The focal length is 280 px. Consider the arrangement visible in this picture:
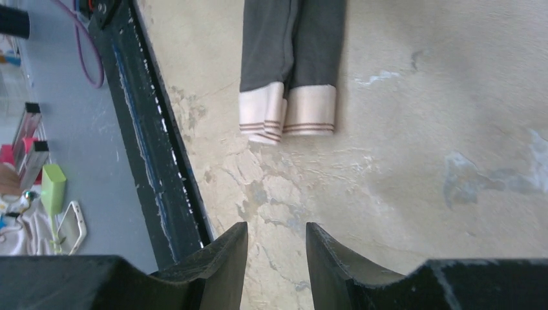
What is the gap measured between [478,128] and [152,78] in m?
0.37

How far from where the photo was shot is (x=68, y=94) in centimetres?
57.0

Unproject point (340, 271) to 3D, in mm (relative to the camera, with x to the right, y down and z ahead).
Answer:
(17, 31, 77)

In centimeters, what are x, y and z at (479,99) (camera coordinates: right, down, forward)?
(11.3, -3.3, 15.6)

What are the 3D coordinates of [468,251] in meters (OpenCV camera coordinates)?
(0.113, 0.055, 0.165)

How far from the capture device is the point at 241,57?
0.27 meters

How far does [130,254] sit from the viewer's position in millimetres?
444

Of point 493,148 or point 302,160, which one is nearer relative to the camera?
point 493,148

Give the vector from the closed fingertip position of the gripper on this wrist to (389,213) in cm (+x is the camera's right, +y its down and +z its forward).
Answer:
(7.8, 0.2, 4.7)

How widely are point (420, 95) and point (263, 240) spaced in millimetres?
184

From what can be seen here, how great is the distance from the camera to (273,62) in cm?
20.8

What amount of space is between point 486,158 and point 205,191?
0.26 meters

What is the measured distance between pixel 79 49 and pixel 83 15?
59 millimetres

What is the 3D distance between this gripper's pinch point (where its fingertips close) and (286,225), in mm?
108

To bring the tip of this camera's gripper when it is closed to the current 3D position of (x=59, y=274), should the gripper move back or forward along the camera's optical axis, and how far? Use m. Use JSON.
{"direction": "back", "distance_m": 0.114}

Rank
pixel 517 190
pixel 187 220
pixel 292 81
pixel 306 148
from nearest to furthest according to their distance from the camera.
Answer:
1. pixel 517 190
2. pixel 292 81
3. pixel 306 148
4. pixel 187 220

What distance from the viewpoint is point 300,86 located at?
0.21 metres

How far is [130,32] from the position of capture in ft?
1.30

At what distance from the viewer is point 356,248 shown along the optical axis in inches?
8.28

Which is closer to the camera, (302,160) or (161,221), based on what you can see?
(302,160)

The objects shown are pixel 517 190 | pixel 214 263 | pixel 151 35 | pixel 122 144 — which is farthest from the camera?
pixel 122 144

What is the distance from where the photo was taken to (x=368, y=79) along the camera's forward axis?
0.638ft

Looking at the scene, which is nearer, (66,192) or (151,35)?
(151,35)

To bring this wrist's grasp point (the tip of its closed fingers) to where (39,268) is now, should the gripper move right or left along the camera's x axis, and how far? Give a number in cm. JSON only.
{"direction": "left", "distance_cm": 2.6}

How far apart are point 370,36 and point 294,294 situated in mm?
221

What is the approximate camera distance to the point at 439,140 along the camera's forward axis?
0.17 metres

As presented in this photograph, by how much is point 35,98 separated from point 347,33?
878 millimetres
